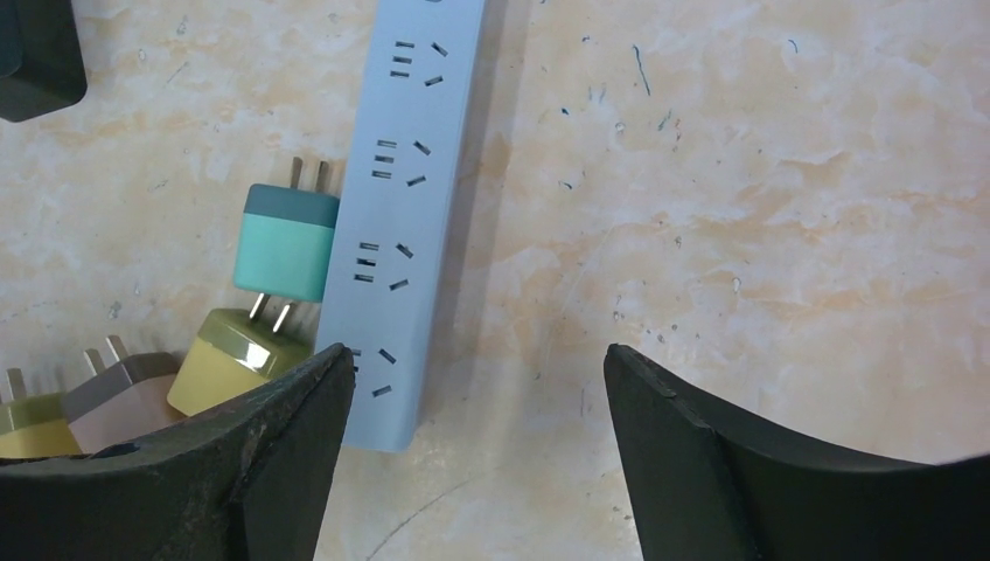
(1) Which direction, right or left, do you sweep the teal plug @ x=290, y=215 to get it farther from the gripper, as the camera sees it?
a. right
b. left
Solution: b
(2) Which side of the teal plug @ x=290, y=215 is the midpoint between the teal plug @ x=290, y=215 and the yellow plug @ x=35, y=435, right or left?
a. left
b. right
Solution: a
